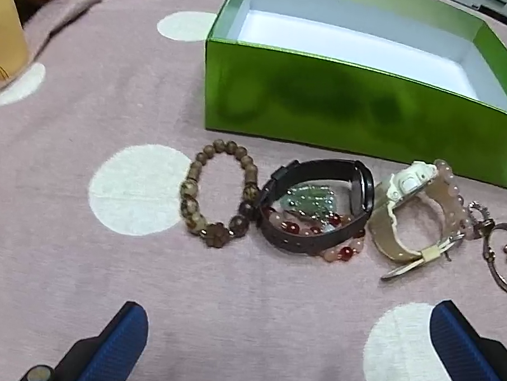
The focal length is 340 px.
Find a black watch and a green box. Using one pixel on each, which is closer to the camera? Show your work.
Black watch: at (326, 170), depth ≈ 21.3 cm
Green box: at (407, 78), depth ≈ 18.7 cm
Compare the depths: 18.7 < 21.3
Answer: green box
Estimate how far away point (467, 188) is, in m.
0.253
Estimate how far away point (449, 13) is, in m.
0.319
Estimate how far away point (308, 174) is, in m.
0.214
